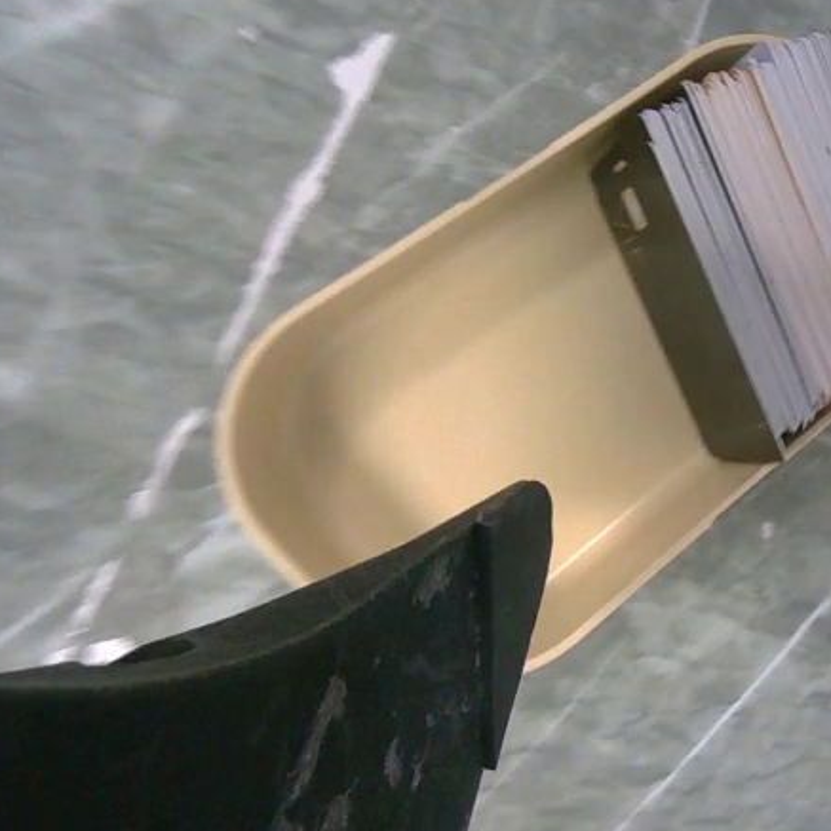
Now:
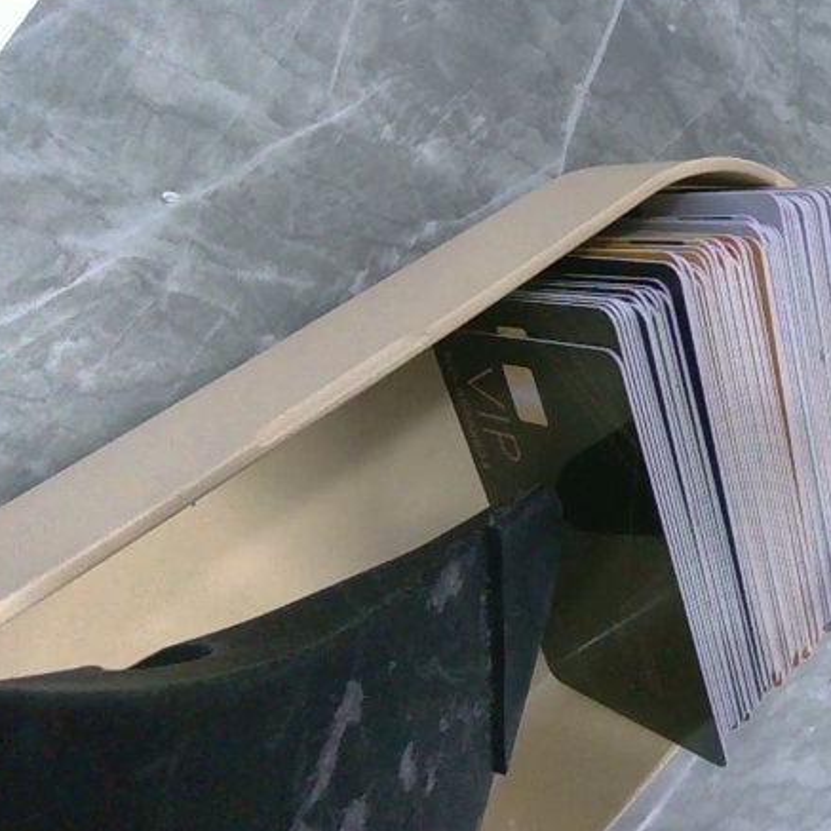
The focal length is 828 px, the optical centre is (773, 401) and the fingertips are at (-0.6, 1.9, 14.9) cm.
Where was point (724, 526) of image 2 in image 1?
[755, 268]
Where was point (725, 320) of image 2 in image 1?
[737, 117]
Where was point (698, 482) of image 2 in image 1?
[727, 234]
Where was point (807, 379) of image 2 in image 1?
[816, 165]
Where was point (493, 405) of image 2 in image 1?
[631, 229]
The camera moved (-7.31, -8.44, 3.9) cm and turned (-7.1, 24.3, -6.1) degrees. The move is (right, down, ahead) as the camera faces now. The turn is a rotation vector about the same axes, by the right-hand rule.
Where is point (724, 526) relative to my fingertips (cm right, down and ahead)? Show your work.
In image 1: (755, 268)
Lens distortion: small
With the camera's turn undone = (755, 268) rotated by (7.1, -24.3, 6.1) degrees = (394, 117)
Parallax in y = 117 - 526 = -409 px
Pixels from centre = 117 - 401 = -284 px
Depth = (focal length × move down - pixels from centre × move ahead) / parallax = (828 × (-8.44) - (-284) × 3.9) / (-409) = (-6988.32 - (-1107.6)) / (-409) = -5880.72 / (-409) = 14.4 cm
Right of the camera = (x - centre x) × depth / focal length = (724 - 773) × 14.4 / 828 = -0.9 cm
Down from the camera = (y - centre y) × depth / focal length = (526 - 401) × 14.4 / 828 = 2.2 cm
Offset = (right, down, depth) - fingertips = (-0.9, 2.2, 14.4) - (-0.6, 1.9, 14.9) = (-0.3, 0.3, -0.5) cm
Is that point where the fingertips would close? yes
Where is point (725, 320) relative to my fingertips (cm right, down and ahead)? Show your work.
In image 1: (737, 117)
Lens distortion: small
With the camera's turn undone = (737, 117) rotated by (7.1, -24.3, 6.1) degrees = (386, -69)
Parallax in y = -69 - 320 = -389 px
Pixels from centre = -69 - 401 = -470 px
Depth = (focal length × move down - pixels from centre × move ahead) / parallax = (828 × (-8.44) - (-470) × 3.9) / (-389) = (-6988.32 - (-1833)) / (-389) = -5155.32 / (-389) = 13.3 cm
Right of the camera = (x - centre x) × depth / focal length = (725 - 773) × 13.3 / 828 = -0.8 cm
Down from the camera = (y - centre y) × depth / focal length = (320 - 401) × 13.3 / 828 = -1.3 cm
Offset = (right, down, depth) - fingertips = (-0.8, -1.3, 13.3) - (-0.6, 1.9, 14.9) = (-0.2, -3.2, -1.6) cm
Is that point where the fingertips would close? no
